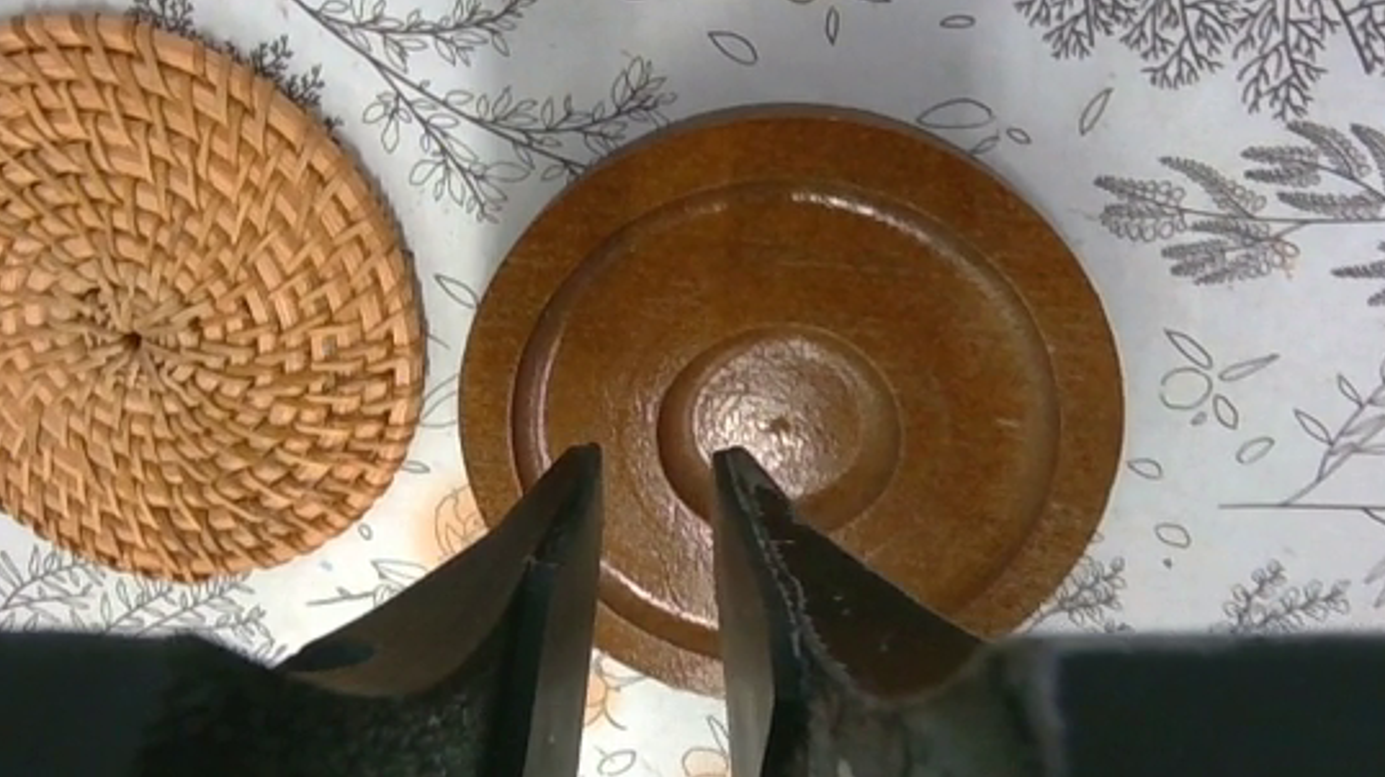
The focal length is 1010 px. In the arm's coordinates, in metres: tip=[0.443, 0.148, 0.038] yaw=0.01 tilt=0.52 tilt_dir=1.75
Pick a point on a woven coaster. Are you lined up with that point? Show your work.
Woven coaster: at (127, 281)
Spot straight below the gripper: (669, 408)
Gap right in the image ≈ -0.095 m
Gap up in the image ≈ 0.019 m
Image right, in the arm's axes = (cos(yaw), sin(yaw)) = (cos(0.01), sin(0.01)) = (1.000, 0.010)
Image up, in the arm's axes = (-sin(yaw), cos(yaw)) = (-0.010, 1.000)
Move = gap right × image right + gap up × image up = -0.095 × (1.000, 0.010) + 0.019 × (-0.010, 1.000) = (-0.095, 0.018) m
Target = tip + move = (0.443, 0.148) + (-0.095, 0.018) = (0.348, 0.166) m
Length of the move = √((-0.095)² + 0.018²) = 0.097 m
Lined up (within 0.02 m)? 0.097 ≥ 0.02, so no
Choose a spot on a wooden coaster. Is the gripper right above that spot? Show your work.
Wooden coaster: at (801, 284)
Spot straight below the gripper: (669, 408)
Gap right in the image ≈ 0.021 m
Gap up in the image ≈ 0.023 m
Image right, in the arm's axes = (cos(yaw), sin(yaw)) = (cos(0.01), sin(0.01)) = (1.000, 0.010)
Image up, in the arm's axes = (-sin(yaw), cos(yaw)) = (-0.010, 1.000)
Move = gap right × image right + gap up × image up = 0.021 × (1.000, 0.010) + 0.023 × (-0.010, 1.000) = (0.021, 0.023) m
Target = tip + move = (0.443, 0.148) + (0.021, 0.023) = (0.464, 0.171) m
Length of the move = √(0.021² + 0.023²) = 0.031 m
Lined up (within 0.02 m)? 0.031 ≥ 0.02, so no
